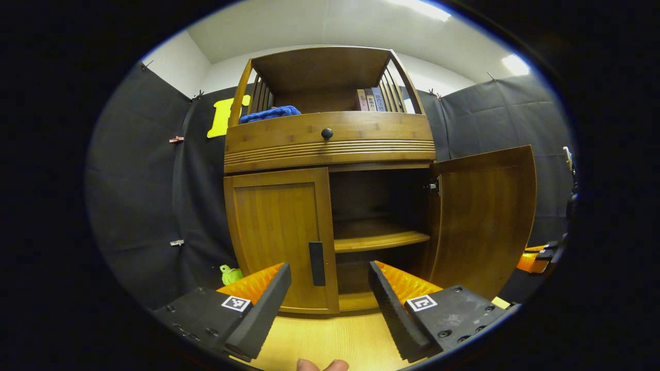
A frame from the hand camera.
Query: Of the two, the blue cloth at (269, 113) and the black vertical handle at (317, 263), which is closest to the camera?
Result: The black vertical handle
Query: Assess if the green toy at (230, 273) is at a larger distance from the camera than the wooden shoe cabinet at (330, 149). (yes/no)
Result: Yes
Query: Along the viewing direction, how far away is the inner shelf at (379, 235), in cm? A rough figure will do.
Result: 46 cm
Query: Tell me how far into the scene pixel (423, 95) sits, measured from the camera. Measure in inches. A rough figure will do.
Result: 38 in
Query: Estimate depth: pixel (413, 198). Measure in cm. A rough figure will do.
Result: 49 cm
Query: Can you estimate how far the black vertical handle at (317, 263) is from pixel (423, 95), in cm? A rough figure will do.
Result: 146 cm
